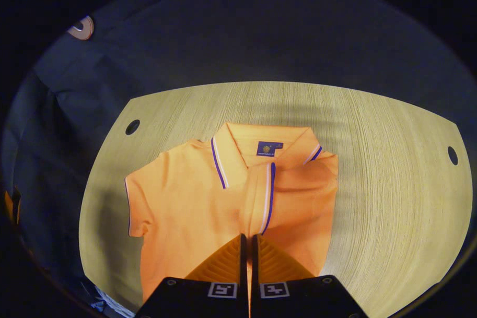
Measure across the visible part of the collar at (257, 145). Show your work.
True size ≈ 16.4 cm
Endpoints: (213, 159), (311, 129)
Size in pixels = √((311 - 213)² + (159 - 129)²) = 102 px
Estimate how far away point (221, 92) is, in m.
0.34
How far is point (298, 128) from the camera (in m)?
0.25
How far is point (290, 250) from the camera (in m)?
0.19
